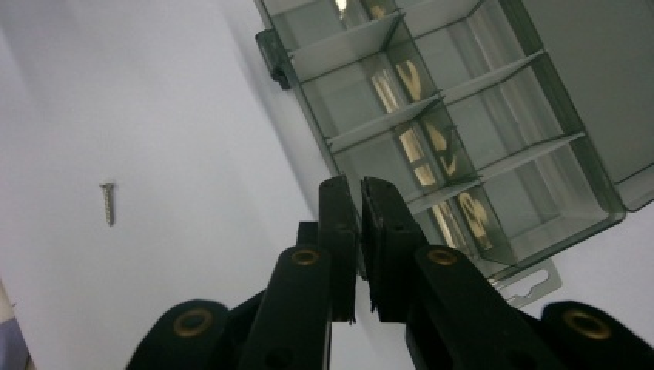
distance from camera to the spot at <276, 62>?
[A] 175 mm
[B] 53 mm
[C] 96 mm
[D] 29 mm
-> A
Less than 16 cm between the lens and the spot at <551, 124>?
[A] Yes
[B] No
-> B
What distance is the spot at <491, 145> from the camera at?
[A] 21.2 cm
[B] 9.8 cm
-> A
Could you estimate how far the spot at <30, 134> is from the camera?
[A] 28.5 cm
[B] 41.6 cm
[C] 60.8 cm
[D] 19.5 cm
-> D
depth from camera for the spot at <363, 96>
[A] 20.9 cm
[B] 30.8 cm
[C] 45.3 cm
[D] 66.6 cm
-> A
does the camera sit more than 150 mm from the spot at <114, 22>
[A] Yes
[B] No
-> A
